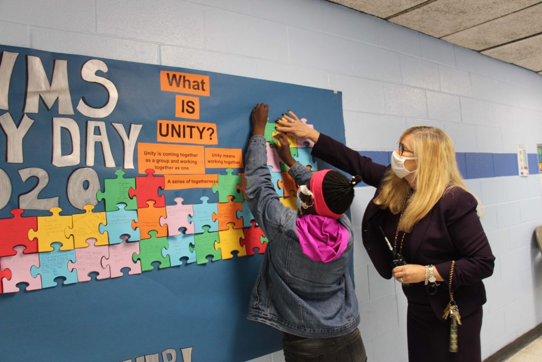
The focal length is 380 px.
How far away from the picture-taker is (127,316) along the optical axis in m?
1.48

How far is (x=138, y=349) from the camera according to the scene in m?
1.49

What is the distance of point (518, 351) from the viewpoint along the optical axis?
11.3ft

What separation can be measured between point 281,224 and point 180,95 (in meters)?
0.71

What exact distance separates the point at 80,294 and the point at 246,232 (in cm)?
73

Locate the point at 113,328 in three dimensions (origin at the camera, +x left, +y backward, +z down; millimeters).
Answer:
(599, -1440, 558)

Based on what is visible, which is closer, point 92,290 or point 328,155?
point 92,290

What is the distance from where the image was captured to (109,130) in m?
1.46

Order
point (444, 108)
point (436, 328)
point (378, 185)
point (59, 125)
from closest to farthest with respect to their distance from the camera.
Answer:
point (59, 125)
point (436, 328)
point (378, 185)
point (444, 108)

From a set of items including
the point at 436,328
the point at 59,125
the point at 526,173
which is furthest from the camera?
the point at 526,173

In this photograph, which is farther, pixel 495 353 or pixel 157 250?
pixel 495 353

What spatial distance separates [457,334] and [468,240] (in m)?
0.43

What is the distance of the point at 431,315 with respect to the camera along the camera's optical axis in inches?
69.6

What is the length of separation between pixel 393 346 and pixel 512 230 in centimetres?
184

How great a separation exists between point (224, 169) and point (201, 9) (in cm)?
73

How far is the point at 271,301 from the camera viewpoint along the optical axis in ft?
5.29

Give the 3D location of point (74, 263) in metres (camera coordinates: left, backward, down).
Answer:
(0.71, -1.37, 0.30)

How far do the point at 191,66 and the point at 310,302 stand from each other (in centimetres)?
114

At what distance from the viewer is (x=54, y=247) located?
133 cm

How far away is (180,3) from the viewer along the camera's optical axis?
1.67 meters

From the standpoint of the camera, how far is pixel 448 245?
1703mm

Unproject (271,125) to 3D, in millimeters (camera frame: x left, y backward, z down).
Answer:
(-1, -1918, -278)

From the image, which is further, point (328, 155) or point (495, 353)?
point (495, 353)
